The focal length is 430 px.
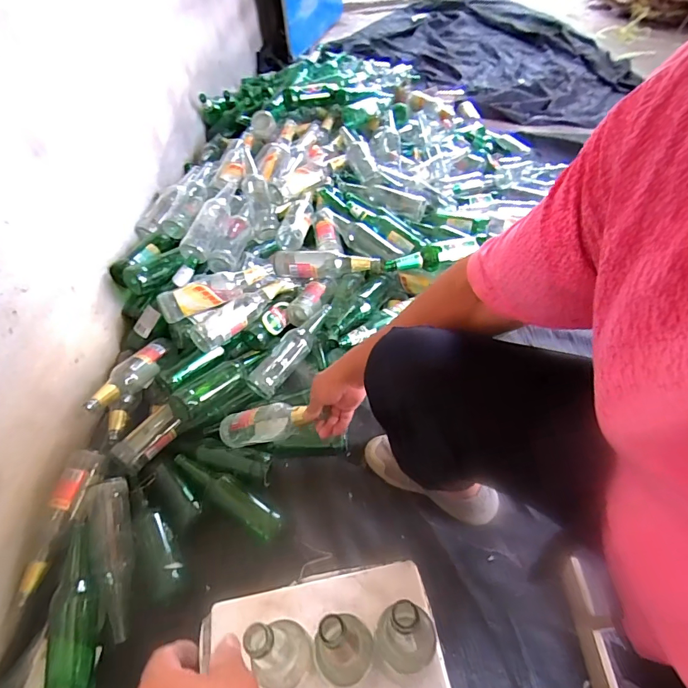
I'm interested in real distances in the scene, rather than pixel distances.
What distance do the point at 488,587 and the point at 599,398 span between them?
22.05 inches

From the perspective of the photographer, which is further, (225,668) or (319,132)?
(319,132)

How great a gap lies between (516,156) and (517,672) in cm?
146.6

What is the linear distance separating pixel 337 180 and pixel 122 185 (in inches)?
24.02

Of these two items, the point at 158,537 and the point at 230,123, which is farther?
the point at 230,123

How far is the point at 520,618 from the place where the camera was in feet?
2.331

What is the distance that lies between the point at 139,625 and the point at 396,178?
3.932 ft

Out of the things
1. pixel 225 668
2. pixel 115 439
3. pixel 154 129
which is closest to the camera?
pixel 225 668

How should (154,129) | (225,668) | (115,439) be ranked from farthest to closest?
(154,129) > (115,439) > (225,668)

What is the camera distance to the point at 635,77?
1.975 meters

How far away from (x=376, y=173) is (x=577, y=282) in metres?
1.016

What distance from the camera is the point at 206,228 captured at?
3.424ft

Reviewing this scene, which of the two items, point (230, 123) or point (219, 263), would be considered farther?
point (230, 123)

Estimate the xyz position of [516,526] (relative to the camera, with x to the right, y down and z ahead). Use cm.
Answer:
(31.4, 33.2, 78.9)

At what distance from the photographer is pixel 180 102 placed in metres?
1.409

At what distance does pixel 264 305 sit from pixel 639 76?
6.997 feet

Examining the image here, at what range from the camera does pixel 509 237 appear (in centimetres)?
42.1

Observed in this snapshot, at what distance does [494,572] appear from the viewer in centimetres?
75.7

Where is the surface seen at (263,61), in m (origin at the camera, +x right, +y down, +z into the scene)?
(-0.441, -1.560, 2.394)

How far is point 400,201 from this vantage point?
1.250 m

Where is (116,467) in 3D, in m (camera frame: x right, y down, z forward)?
(-0.455, 0.247, 0.867)

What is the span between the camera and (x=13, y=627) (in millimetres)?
712

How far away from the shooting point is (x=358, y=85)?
60.10 inches
